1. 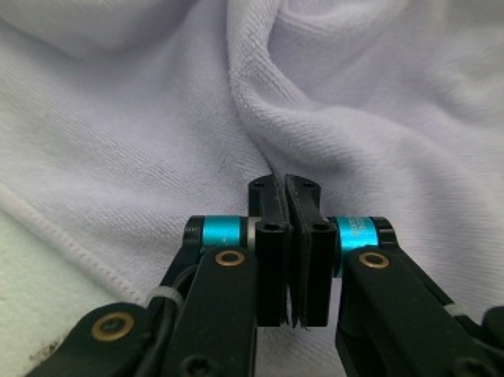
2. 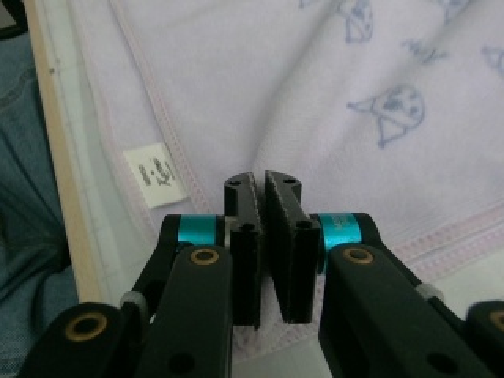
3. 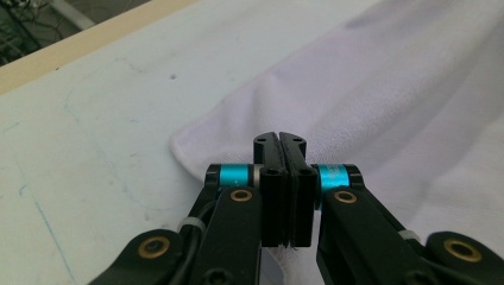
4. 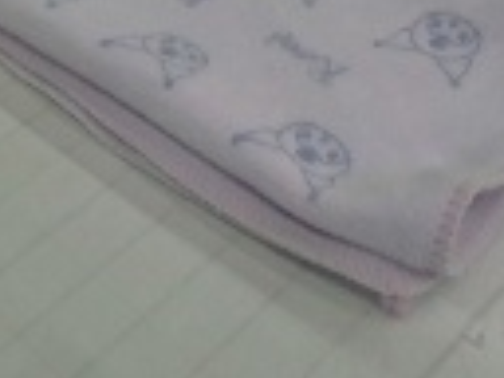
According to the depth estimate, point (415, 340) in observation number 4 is 20.1 cm from the camera.
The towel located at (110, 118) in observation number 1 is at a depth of 13.9 cm.
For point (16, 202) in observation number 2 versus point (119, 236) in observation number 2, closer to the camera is point (119, 236) in observation number 2.
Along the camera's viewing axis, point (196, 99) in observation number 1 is 14.1 cm out.
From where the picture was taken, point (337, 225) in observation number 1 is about 8.4 cm away.
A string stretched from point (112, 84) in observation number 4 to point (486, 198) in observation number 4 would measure 10.4 cm.
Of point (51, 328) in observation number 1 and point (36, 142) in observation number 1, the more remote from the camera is point (36, 142) in observation number 1.
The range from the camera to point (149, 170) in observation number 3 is 19.7 cm.
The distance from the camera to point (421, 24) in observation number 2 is 19.0 cm.
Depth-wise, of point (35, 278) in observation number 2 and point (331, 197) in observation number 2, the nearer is point (331, 197) in observation number 2.
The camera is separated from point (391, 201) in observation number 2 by 14.6 cm.
